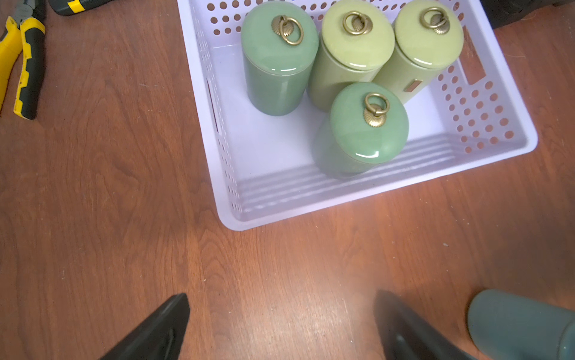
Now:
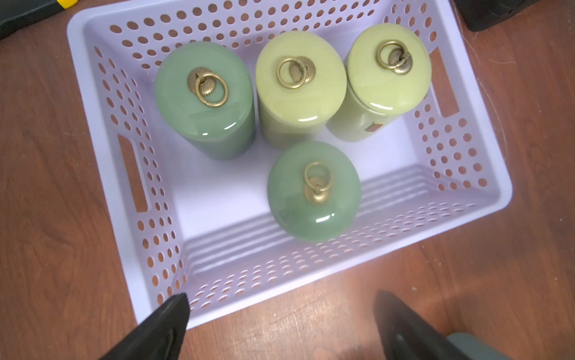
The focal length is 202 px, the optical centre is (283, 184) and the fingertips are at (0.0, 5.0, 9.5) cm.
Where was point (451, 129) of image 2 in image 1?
[478, 93]
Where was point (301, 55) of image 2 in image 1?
[362, 13]
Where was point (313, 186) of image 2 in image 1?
[373, 109]
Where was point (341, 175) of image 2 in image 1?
[394, 108]
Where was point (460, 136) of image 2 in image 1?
[487, 97]
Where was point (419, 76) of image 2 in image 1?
[455, 37]
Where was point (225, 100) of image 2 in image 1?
[300, 41]
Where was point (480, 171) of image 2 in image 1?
[506, 125]
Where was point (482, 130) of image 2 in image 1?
[508, 89]
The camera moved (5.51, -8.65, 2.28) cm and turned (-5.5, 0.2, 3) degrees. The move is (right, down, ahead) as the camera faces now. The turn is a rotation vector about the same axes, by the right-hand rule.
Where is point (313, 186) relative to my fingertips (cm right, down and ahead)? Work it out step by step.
Same point in image 1: (373, 109)
Lens distortion: small
Corrected for the turn = (373, 109) rotated by (5.5, -0.2, -3) degrees = (371, 81)
Shift in y = 81 − 186 = -105 px
Pixels from centre = 81 − 184 = -103 px
Depth = (focal length × move down − pixels from centre × move ahead) / shift = (202 × (-8.65) − (-103) × 2.28) / (-105) = (-1747.3 − (-234.84)) / (-105) = -1512.46 / (-105) = 14.4 cm
Right of the camera = (x − centre x) × depth / focal length = (313 − 283) × 14.4 / 202 = 2.1 cm
Down from the camera = (y − centre y) × depth / focal length = (186 − 184) × 14.4 / 202 = 0.1 cm
From the fingertips = (right, down, depth) − fingertips = (2.1, 0.1, 14.4) − (0.0, 5.0, 9.5) = (2.1, -4.9, 4.9) cm
Is that point where the fingertips would close? no
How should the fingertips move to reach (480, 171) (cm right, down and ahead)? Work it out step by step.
Same point in image 1: (506, 125)
Lens distortion: small
Corrected for the turn = (506, 125) rotated by (5.5, -0.2, -3) degrees = (509, 91)
Shift in y = 91 − 171 = -80 px
Pixels from centre = 91 − 184 = -93 px
Depth = (focal length × move down − pixels from centre × move ahead) / shift = (202 × (-8.65) − (-93) × 2.28) / (-80) = (-1747.3 − (-212.04)) / (-80) = -1535.26 / (-80) = 19.2 cm
Right of the camera ≈ 18.9 cm
Down from the camera ≈ -1.2 cm
From the fingertips = (right, down, depth) − fingertips = (18.9, -1.2, 19.2) − (0.0, 5.0, 9.5) = (18.9, -6.2, 9.7) cm
Is that point where the fingertips would close? no
